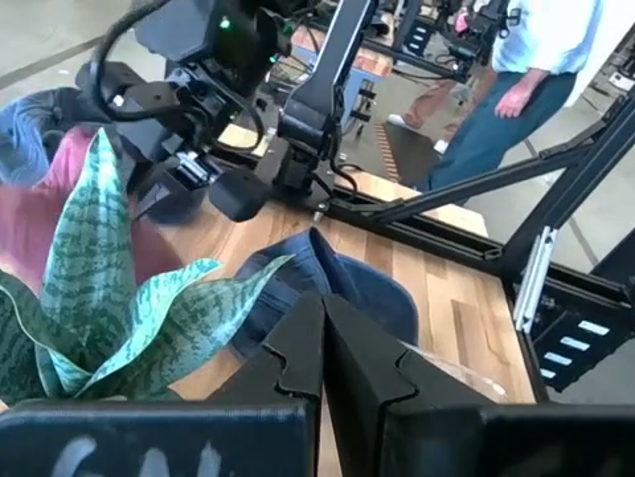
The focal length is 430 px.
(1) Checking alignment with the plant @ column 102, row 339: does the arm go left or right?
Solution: left
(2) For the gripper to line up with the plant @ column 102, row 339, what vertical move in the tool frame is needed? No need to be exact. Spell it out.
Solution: down eight centimetres
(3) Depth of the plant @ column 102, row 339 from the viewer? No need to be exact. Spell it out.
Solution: twenty-five centimetres
